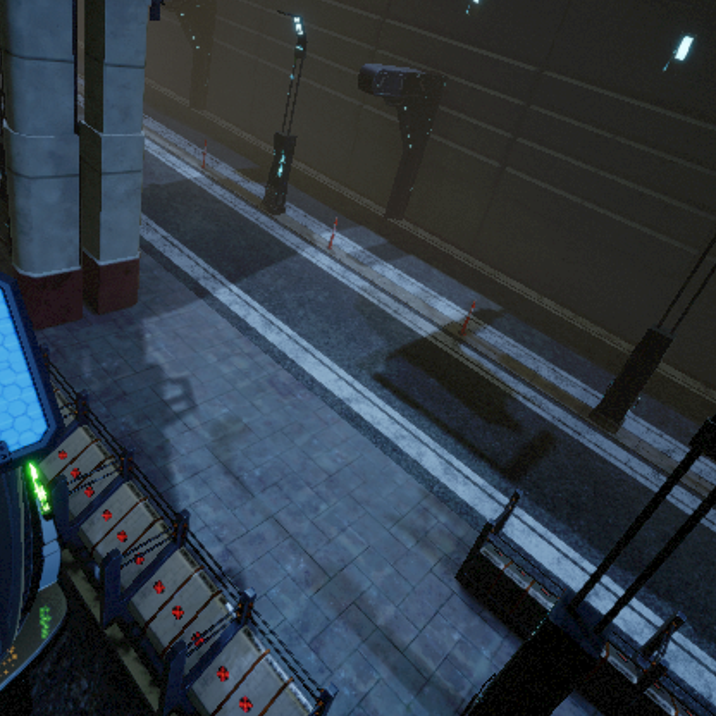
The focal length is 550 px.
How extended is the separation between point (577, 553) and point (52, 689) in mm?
7535

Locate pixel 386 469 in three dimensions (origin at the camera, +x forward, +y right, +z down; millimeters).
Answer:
(9609, 482, 1851)

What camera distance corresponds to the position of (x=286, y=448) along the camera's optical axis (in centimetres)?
939

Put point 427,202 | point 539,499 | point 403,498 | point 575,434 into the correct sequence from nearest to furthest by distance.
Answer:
1. point 403,498
2. point 539,499
3. point 575,434
4. point 427,202

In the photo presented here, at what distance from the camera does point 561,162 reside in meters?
15.4

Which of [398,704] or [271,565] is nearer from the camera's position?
[398,704]

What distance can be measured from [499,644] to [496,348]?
7.53 m

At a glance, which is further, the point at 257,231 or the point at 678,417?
the point at 257,231

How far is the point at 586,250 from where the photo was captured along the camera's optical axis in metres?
16.0

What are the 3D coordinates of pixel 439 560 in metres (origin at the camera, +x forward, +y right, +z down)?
(8.44, 1.20, 2.94)

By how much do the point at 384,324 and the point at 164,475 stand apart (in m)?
6.71

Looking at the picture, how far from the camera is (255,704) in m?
5.81

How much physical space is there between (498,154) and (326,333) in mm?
8641

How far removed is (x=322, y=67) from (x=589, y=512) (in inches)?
690

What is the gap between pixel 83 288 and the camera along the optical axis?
10855mm

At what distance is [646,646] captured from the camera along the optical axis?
24.8ft

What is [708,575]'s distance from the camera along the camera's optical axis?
959cm

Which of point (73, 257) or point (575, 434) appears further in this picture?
point (575, 434)

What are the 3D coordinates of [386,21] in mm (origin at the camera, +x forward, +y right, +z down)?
(17518, 954, -11270)

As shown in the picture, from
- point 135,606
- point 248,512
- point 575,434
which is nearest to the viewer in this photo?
point 135,606

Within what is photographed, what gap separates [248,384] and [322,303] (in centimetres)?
375

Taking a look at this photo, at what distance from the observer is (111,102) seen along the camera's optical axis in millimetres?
8593

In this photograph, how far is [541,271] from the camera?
17109 millimetres
